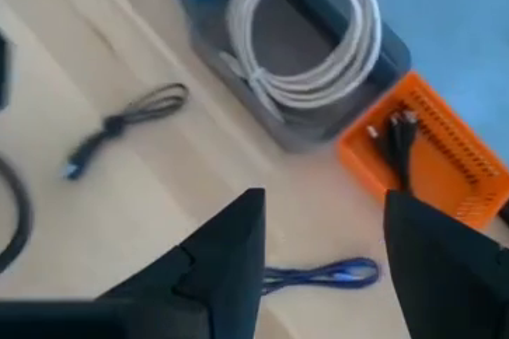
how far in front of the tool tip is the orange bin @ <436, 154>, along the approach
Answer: About 35.0 centimeters along the axis.
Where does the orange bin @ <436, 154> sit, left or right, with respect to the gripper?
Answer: It's right for the orange bin @ <436, 154>.
